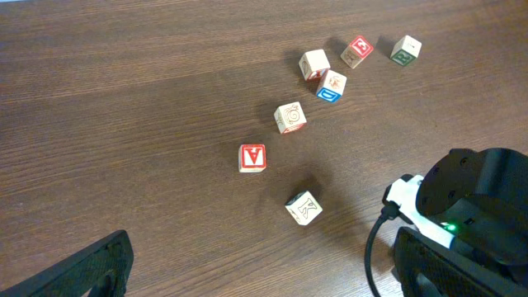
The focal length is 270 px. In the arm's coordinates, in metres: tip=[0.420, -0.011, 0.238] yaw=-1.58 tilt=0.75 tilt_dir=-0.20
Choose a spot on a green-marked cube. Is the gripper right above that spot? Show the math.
Green-marked cube: at (406, 50)
Where the gripper would land: (227, 230)
Offset right in the image ≈ 0.266 m
Offset up in the image ≈ 0.273 m
Image right, in the arm's axes = (cos(yaw), sin(yaw)) = (cos(-1.58), sin(-1.58)) = (-0.009, -1.000)
Image up, in the arm's axes = (-sin(yaw), cos(yaw)) = (1.000, -0.009)
Move = offset right × image right + offset up × image up = 0.266 × (-0.009, -1.000) + 0.273 × (1.000, -0.009) = (0.271, -0.268) m
Goal = tip + move = (0.420, -0.011) + (0.271, -0.268) = (0.691, -0.279) m
Distance to move = √(0.271² + (-0.268)²) = 0.381 m
Lined up (within 0.02 m)? 0.381 ≥ 0.02, so no
